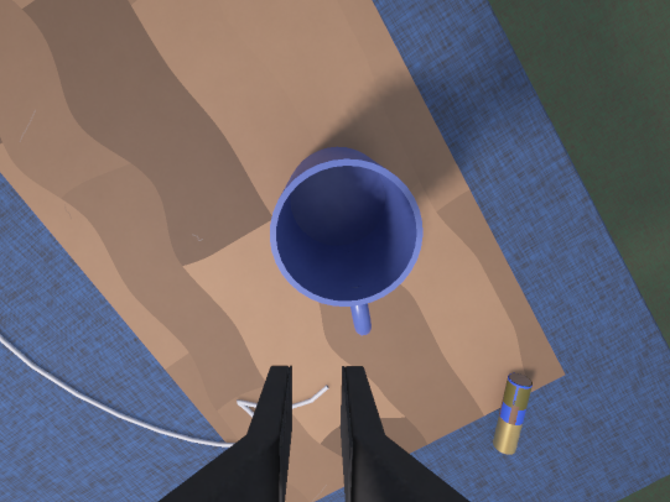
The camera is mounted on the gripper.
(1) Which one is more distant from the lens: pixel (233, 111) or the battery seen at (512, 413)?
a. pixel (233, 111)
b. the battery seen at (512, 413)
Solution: b. the battery seen at (512, 413)
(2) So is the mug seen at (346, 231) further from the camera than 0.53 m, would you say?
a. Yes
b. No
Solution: b. No
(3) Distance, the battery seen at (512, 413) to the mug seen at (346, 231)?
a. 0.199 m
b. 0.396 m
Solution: a. 0.199 m
